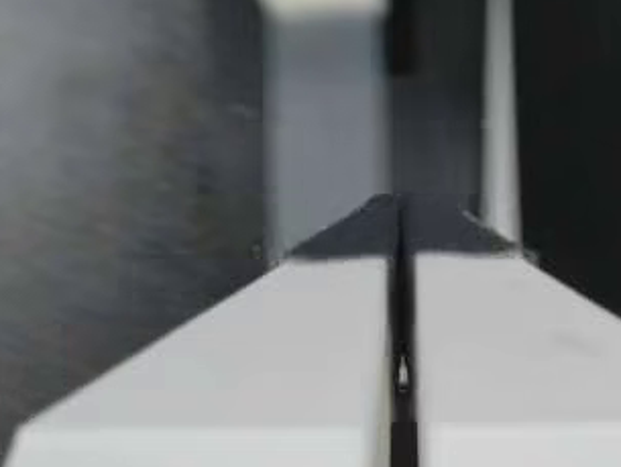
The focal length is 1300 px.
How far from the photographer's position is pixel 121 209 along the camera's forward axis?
28.6 centimetres

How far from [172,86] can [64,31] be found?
26mm

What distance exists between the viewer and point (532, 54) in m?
0.270

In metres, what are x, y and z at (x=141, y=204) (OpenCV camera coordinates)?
(-0.037, -0.006, 0.285)

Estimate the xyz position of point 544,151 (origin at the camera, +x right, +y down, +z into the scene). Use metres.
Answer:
(0.049, -0.017, 0.271)

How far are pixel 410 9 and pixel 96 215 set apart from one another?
0.092 meters

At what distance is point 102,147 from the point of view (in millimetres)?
285

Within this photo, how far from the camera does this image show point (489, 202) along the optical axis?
10.78 inches

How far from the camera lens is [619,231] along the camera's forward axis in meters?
0.271

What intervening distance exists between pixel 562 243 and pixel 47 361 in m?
0.116

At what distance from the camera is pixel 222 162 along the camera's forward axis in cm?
28.2

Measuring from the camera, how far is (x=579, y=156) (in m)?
0.270

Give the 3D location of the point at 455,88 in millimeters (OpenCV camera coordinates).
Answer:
(27, -27, 244)

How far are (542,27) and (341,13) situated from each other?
6.1 centimetres

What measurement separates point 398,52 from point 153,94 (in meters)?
0.071

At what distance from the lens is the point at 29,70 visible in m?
0.286

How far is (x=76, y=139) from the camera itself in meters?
0.286
